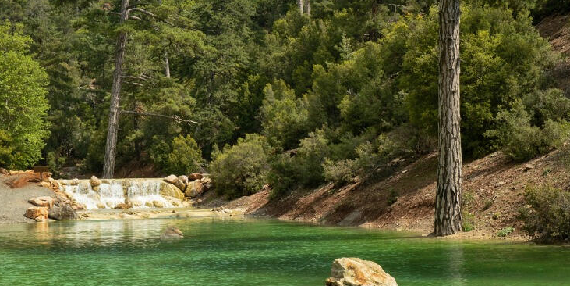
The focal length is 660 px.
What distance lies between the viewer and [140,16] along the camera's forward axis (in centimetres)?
5532

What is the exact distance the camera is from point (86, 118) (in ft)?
257

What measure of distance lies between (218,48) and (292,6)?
14.5 metres

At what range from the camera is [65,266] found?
1661 centimetres

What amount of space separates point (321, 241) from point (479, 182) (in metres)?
7.33

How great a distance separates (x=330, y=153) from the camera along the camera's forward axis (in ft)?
120

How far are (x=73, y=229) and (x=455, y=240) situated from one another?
1770cm

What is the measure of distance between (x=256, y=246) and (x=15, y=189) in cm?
2496

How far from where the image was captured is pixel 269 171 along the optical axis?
41650 mm

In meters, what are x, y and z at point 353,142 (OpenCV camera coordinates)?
(3.65, -0.02, 35.21)

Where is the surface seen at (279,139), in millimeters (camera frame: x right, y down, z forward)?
(-380, -244, 45968)

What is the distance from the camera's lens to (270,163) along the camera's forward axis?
40.6m

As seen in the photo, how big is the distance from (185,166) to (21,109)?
14.6 m

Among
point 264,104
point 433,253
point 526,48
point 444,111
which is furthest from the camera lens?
point 264,104

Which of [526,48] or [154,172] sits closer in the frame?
[526,48]

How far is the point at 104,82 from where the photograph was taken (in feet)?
254

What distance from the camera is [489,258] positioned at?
15.8 meters

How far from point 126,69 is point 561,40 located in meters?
44.5

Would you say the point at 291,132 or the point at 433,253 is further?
the point at 291,132

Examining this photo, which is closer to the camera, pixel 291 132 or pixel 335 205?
pixel 335 205

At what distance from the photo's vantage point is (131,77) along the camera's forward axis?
2106 inches

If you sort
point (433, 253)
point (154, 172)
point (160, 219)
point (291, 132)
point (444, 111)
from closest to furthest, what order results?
point (433, 253), point (444, 111), point (160, 219), point (291, 132), point (154, 172)

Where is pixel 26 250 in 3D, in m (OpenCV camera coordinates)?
(-8.10, 3.36, 20.69)
